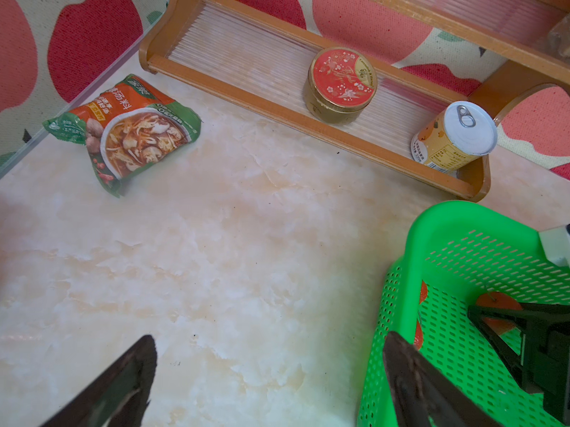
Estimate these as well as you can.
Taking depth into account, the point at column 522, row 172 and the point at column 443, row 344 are 32.4 cm apart.
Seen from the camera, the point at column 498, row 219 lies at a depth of 21.9 cm.
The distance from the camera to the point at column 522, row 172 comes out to 42.3 cm.
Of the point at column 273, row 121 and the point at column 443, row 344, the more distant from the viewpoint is the point at column 273, row 121.
